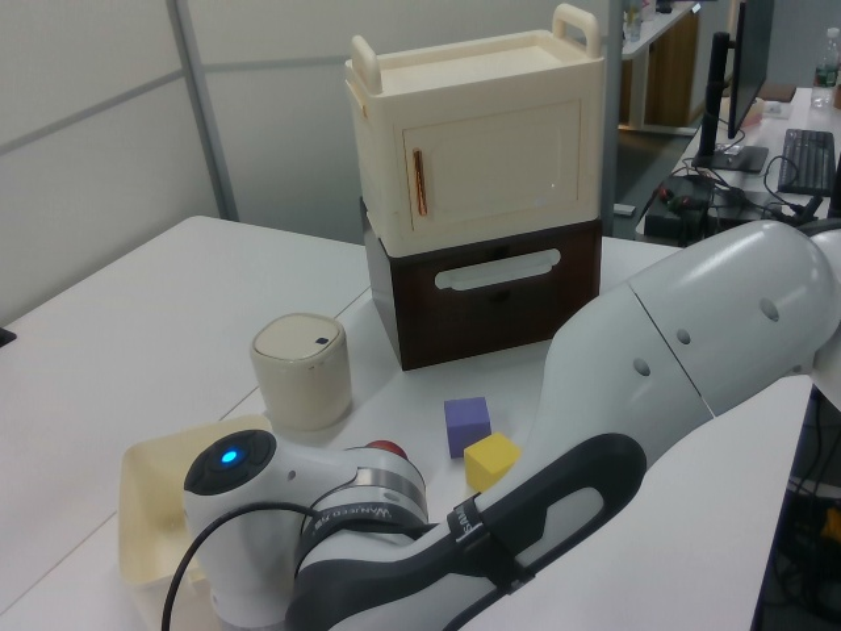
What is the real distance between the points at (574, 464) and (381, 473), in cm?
16.4
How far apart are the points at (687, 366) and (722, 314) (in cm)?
3.7
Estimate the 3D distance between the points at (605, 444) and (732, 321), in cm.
10.8
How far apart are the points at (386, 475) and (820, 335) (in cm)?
30.6
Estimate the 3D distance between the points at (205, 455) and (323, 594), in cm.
14.8
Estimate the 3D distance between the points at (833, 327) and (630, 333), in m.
0.127
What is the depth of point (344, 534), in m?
0.535
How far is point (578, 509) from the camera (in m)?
0.490
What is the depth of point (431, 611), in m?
0.497
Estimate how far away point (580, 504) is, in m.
0.489
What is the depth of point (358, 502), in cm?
55.9
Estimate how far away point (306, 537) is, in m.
0.563
